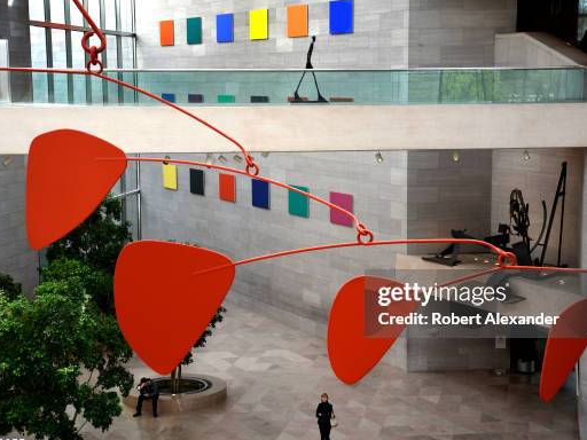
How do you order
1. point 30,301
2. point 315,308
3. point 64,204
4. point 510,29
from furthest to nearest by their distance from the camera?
point 315,308
point 510,29
point 30,301
point 64,204

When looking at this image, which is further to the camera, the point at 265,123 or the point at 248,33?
the point at 248,33

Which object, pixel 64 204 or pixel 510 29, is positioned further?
pixel 510 29

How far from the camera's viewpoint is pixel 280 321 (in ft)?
96.1

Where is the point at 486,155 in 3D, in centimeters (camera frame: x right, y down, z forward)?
(509, -171, 2406)

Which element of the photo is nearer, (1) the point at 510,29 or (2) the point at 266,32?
(1) the point at 510,29

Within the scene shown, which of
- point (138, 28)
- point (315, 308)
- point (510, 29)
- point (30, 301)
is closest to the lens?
point (30, 301)

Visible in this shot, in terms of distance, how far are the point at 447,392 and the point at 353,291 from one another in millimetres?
16745

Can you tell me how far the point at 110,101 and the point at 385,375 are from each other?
10726 millimetres

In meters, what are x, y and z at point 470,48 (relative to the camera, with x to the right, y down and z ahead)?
(4.51, -4.37, 23.28)

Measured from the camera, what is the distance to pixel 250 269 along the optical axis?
30.3 meters

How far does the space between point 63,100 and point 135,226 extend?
18.3 m

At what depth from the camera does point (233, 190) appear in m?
30.7

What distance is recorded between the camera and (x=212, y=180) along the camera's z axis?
104ft

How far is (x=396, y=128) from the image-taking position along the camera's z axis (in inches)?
727

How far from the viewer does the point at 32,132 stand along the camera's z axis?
17.3 meters

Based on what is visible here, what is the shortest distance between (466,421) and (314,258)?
8.18 metres

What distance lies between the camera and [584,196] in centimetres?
1954

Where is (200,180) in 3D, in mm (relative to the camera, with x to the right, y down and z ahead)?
(-3291, -1393, 32257)

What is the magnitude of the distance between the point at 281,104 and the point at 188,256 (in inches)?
475

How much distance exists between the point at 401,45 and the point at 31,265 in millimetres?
12373

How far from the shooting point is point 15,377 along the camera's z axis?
15566mm

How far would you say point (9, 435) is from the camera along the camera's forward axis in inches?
781
